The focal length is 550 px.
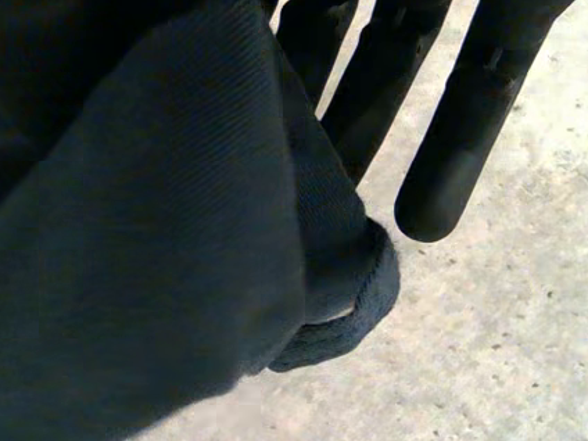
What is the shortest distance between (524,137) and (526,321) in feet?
0.638

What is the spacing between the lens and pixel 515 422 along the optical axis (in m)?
0.562

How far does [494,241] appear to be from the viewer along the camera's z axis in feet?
1.947

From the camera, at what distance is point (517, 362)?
0.571m

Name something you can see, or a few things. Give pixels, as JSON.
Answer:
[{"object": "garment", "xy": [27, 243]}]

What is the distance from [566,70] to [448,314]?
0.960 feet

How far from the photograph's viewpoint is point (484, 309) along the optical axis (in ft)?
1.916

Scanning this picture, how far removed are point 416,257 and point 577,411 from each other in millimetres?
215

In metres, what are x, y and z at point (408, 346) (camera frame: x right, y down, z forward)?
(0.121, 0.134, 0.591)

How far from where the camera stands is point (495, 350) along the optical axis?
0.576 metres

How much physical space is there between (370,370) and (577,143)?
0.325m

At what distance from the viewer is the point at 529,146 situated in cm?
60.3

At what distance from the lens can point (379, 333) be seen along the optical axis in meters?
0.596

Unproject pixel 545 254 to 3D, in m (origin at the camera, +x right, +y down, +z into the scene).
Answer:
(0.260, 0.035, 0.583)

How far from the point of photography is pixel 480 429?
56.7 centimetres
